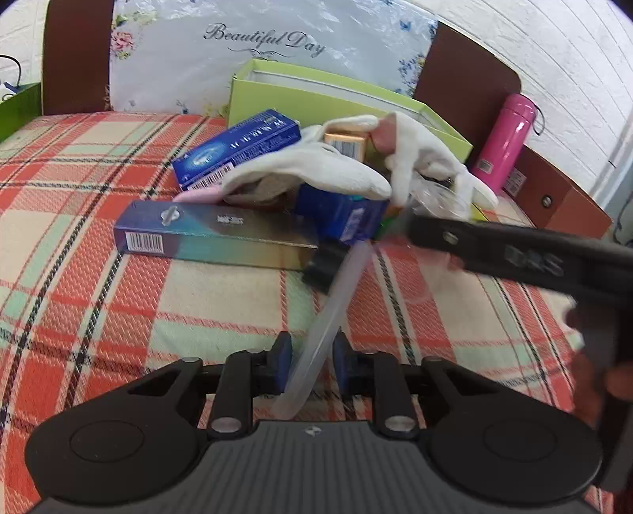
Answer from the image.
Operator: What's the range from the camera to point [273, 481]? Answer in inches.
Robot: 1.7 inches
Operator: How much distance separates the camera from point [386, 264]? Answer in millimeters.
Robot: 243 millimeters
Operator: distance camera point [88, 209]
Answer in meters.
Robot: 0.195 meters
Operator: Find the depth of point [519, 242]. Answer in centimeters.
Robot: 9.2 centimeters
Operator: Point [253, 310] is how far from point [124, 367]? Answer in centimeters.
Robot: 8.6 centimeters
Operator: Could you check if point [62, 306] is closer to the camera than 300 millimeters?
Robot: Yes
